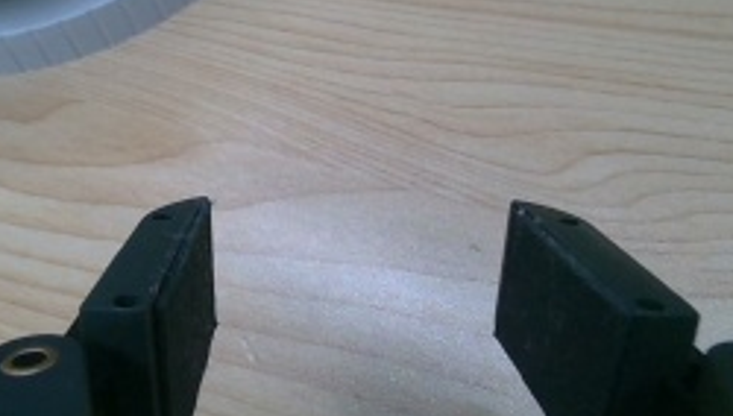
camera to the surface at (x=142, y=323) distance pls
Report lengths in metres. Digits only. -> 0.070
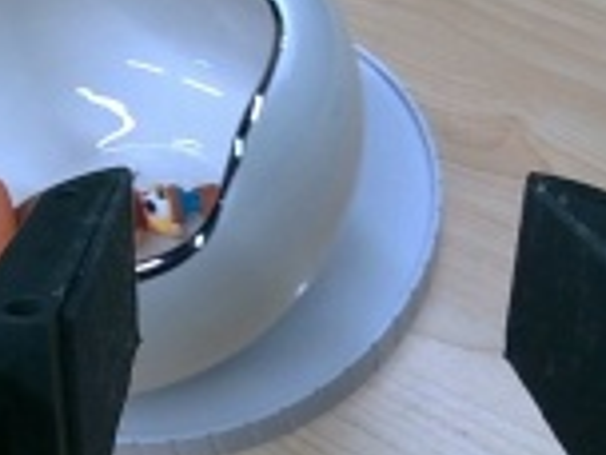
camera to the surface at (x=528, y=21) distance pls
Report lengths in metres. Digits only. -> 0.321
